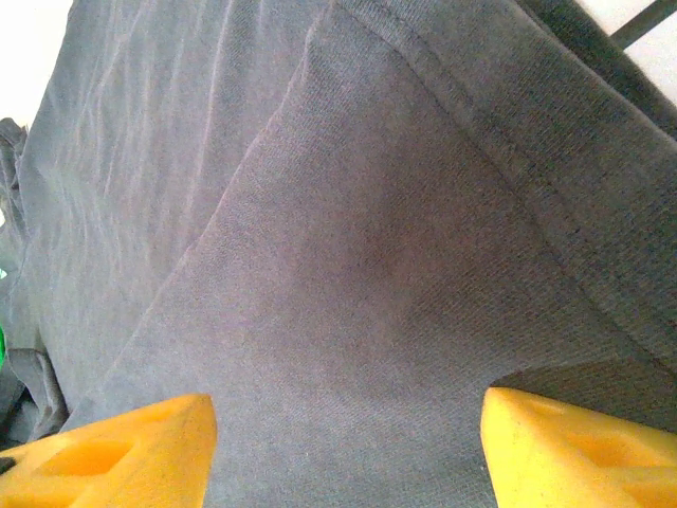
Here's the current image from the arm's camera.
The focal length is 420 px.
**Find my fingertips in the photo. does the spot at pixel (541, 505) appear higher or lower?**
Lower.

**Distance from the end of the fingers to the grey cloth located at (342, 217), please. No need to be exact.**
About 6 centimeters.

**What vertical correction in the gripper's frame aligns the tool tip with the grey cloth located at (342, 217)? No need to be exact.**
Up by 3 centimeters.

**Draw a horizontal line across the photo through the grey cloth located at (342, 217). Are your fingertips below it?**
Yes.

